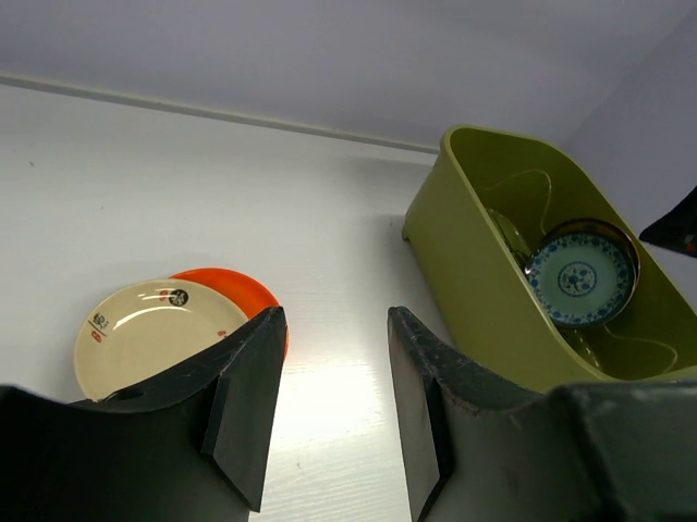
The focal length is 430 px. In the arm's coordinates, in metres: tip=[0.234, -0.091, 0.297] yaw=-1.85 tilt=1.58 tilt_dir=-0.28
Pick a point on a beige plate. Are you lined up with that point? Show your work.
Beige plate: at (147, 332)
Where the gripper would land if lowered straight down: (219, 488)
Gap right in the picture ≈ -0.090 m
Gap up in the picture ≈ 0.123 m
Picture right, in the arm's axes = (cos(yaw), sin(yaw)) = (cos(-1.85), sin(-1.85)) = (-0.276, -0.961)
Picture up, in the arm's axes = (-sin(yaw), cos(yaw)) = (0.961, -0.276)
Move = gap right · picture right + gap up · picture up = -0.090 · (-0.276, -0.961) + 0.123 · (0.961, -0.276) = (0.143, 0.053) m
Goal = tip + move = (0.234, -0.091) + (0.143, 0.053) = (0.377, -0.038) m
Length of the move = √(0.143² + 0.053²) = 0.153 m
Lined up (within 0.02 m)? 0.153 ≥ 0.02, so no
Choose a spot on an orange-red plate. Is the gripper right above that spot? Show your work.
Orange-red plate: at (234, 285)
Where the gripper would land if lowered straight down: (219, 488)
Gap right in the picture ≈ -0.023 m (measured parallel to the ground, though from here the point appears right of the landing spot)
Gap up in the picture ≈ 0.181 m
Picture right, in the arm's axes = (cos(yaw), sin(yaw)) = (cos(-1.85), sin(-1.85)) = (-0.276, -0.961)
Picture up, in the arm's axes = (-sin(yaw), cos(yaw)) = (0.961, -0.276)
Move = gap right · picture right + gap up · picture up = -0.023 · (-0.276, -0.961) + 0.181 · (0.961, -0.276) = (0.180, -0.028) m
Goal = tip + move = (0.234, -0.091) + (0.180, -0.028) = (0.414, -0.119) m
Length of the move = √(0.180² + (-0.028)²) = 0.182 m
Lined up (within 0.02 m)? 0.182 ≥ 0.02, so no
